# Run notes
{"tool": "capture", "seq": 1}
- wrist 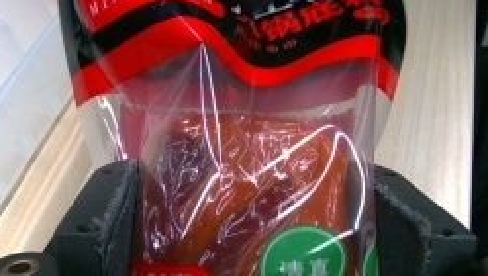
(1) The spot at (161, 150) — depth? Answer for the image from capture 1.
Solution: Approximately 8.9 cm.
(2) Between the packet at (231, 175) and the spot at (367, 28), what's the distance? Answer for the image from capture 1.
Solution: Approximately 4.5 cm.
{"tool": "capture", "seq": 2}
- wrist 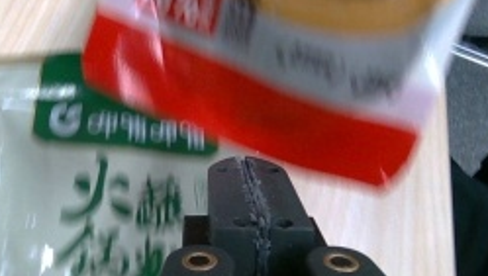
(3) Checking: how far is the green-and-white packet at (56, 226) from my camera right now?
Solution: Approximately 13.3 cm.
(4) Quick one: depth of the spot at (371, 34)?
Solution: Approximately 11.3 cm.
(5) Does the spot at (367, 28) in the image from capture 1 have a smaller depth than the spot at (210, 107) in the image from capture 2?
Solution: Yes.
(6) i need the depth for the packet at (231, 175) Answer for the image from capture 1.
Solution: Approximately 8.6 cm.
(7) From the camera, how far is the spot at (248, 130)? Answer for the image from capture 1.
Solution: Approximately 8.9 cm.
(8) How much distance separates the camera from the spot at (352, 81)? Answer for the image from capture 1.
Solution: Approximately 9.8 cm.
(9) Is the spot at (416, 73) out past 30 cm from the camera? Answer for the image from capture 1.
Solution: No.
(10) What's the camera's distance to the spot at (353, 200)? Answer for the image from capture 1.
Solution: Approximately 8.8 cm.
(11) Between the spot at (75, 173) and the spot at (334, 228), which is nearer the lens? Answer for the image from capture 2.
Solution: The spot at (75, 173).
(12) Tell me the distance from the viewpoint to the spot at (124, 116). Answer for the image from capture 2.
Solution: Approximately 16.4 cm.
